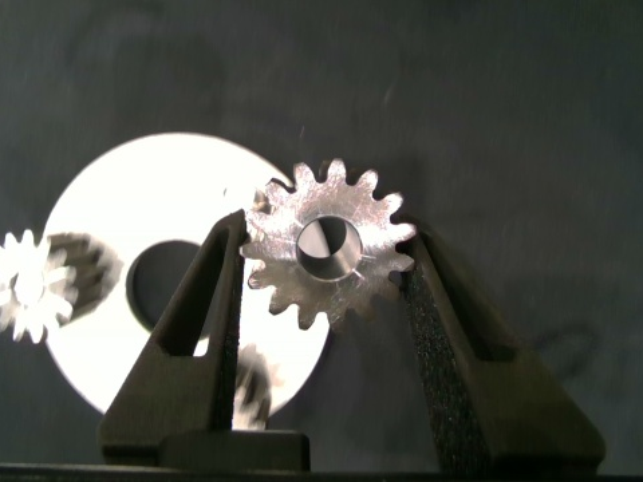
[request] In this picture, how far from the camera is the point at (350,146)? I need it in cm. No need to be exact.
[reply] ~19 cm
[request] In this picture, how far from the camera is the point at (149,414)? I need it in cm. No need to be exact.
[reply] ~7 cm
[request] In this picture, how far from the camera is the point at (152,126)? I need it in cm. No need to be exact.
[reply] ~19 cm
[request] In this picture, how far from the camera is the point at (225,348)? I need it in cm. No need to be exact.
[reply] ~8 cm
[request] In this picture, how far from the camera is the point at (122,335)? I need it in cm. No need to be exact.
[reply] ~20 cm
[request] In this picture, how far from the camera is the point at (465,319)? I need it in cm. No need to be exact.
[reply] ~9 cm
